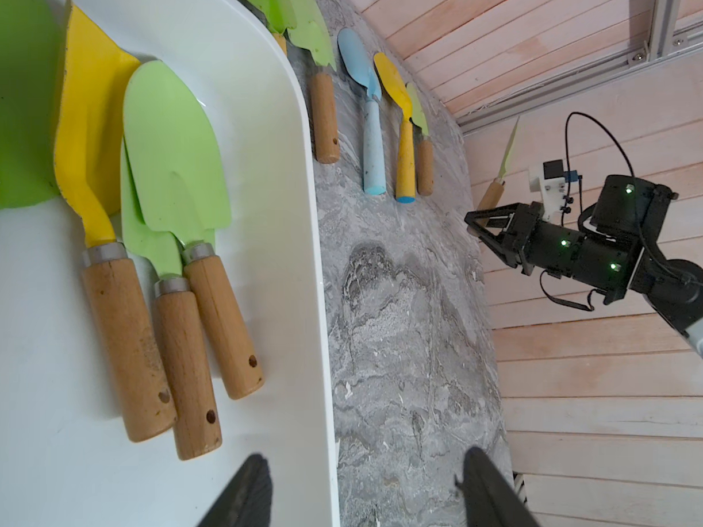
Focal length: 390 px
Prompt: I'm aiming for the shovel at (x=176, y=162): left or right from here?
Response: For the shovel at (x=176, y=162), it's left.

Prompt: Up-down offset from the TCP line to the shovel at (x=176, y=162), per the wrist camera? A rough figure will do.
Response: Shift 3cm up to line up.

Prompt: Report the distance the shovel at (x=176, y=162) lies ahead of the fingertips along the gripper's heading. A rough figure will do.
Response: I'd say 16cm.

